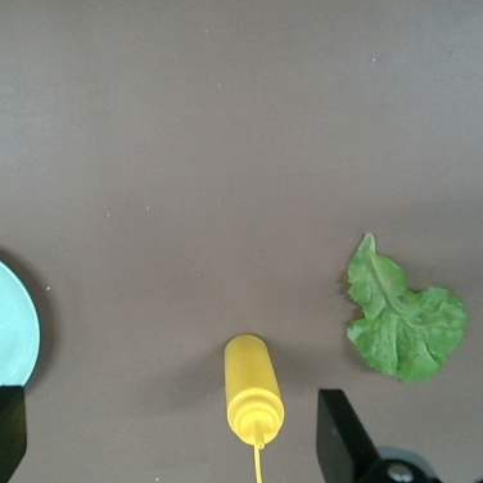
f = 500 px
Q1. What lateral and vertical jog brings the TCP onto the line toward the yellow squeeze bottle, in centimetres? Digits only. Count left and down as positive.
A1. [-5.1, 12.3]

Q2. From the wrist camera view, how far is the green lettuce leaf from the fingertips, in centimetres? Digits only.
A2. 43.6

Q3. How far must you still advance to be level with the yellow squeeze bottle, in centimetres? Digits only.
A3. 22.7

